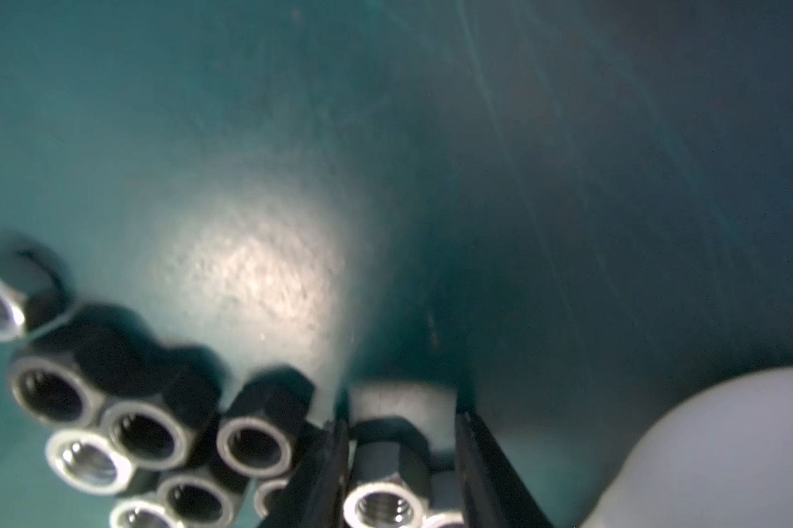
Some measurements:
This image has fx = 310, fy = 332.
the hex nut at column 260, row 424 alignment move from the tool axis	Left: 34 mm, then up: 19 mm
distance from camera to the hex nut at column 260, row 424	81 mm
